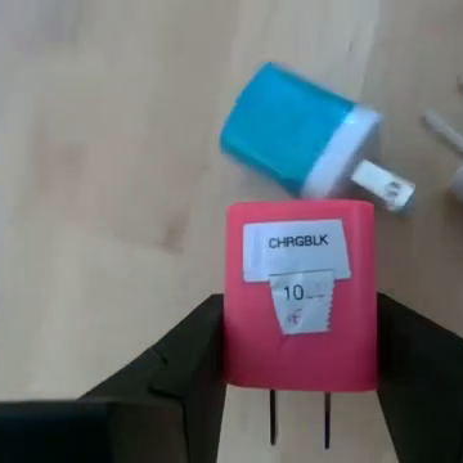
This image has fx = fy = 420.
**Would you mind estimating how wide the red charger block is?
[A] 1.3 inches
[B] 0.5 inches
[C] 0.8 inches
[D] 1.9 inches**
A

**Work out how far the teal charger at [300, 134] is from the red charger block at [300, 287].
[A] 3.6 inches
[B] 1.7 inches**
B

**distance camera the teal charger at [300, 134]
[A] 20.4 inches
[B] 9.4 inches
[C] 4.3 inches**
C

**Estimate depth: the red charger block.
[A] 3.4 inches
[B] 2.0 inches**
A

